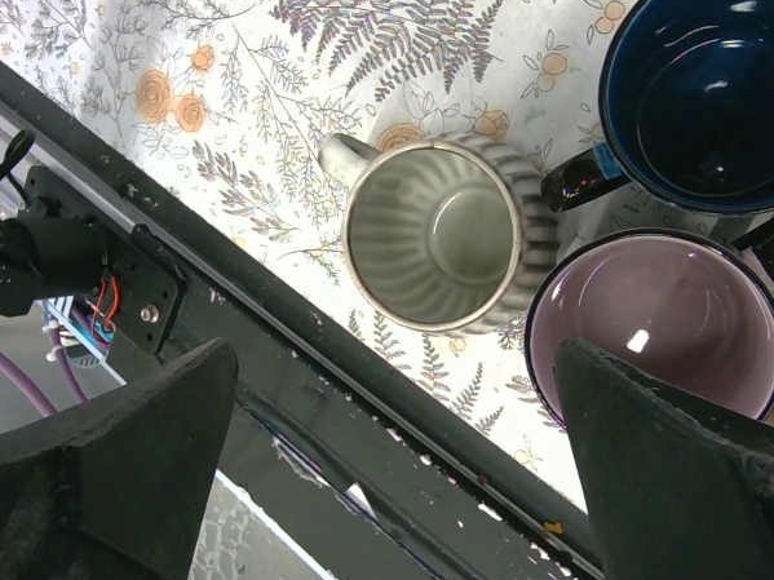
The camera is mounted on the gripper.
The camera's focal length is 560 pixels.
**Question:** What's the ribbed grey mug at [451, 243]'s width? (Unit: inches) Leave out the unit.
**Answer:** 3.9

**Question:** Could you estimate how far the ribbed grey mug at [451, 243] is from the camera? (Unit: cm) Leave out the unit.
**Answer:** 32.0

